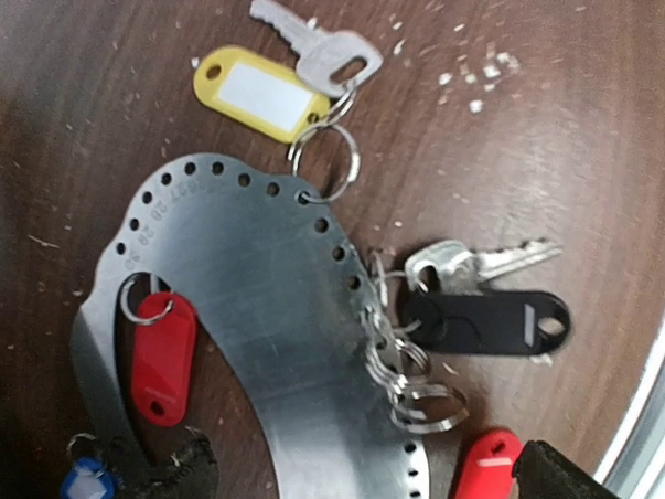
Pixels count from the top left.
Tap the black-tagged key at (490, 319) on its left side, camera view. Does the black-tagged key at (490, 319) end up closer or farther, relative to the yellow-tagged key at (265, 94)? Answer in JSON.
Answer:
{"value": "farther"}
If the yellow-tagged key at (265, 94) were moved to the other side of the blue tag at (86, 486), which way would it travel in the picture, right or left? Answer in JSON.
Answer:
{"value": "left"}
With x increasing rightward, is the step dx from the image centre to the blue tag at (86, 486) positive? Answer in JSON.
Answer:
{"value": "no"}
